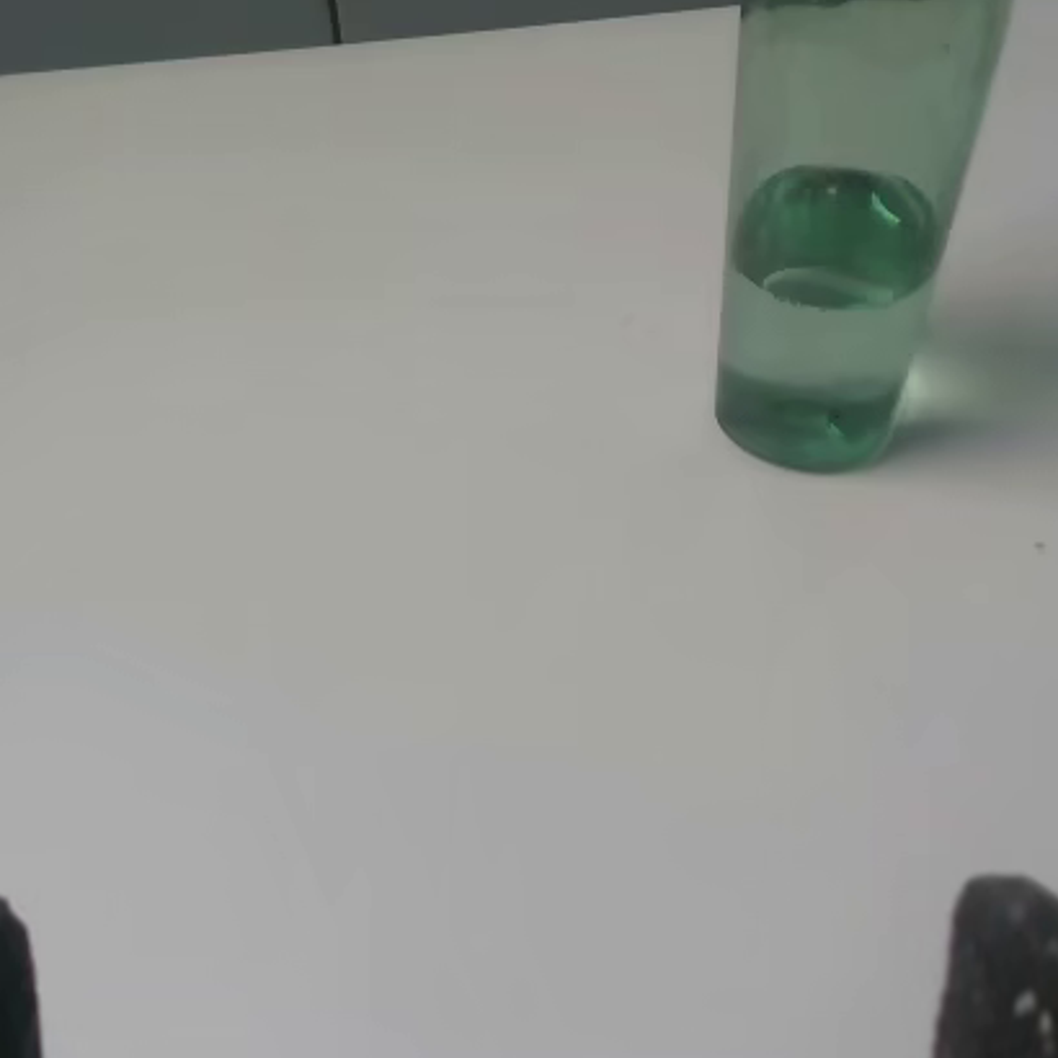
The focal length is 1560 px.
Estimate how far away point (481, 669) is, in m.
0.453
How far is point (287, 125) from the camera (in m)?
0.649
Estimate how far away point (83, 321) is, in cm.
57.5
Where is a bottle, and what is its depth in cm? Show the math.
Pixel: (868, 37)
Edges: (732, 194), (954, 209)
Size in the image = √((954 - 732)² + (209 - 194)²) = 223 px
Real size ≈ 5.9 cm
Depth = focal length · real size / size in the image = 1560 · 5.9 / 223 = 41.3 cm
